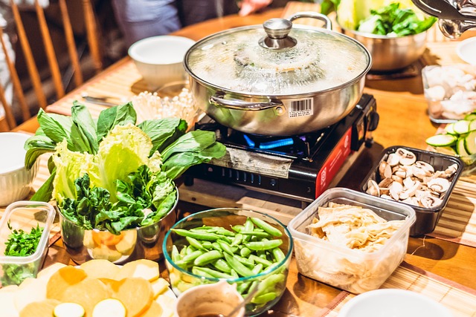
<question>0.7 feet wide hole, the black plastic container of mushrooms at [415, 182] pass or not
A: Yes
B: No</question>
<answer>A</answer>
<question>1.1 feet wide hole, the white ceramic bowl at [161, 59] pass or not
A: Yes
B: No</question>
<answer>A</answer>
<question>1 foot wide hole, the clear plastic container at [346, 257] pass or not
A: Yes
B: No</question>
<answer>A</answer>
<question>The green vegetable in metal bowl at [116, 164] — real length? (Unit: feet)</question>
<answer>1 foot</answer>
<question>Which has the larger depth value, the white ceramic bowl at [161, 59] or the stainless steel pot?
A: the white ceramic bowl
B: the stainless steel pot</question>
<answer>A</answer>
<question>The black plastic container of mushrooms at [415, 182] from the stainless steel pot at [277, 76], distance?
A: 2 feet
B: 1 foot</question>
<answer>B</answer>
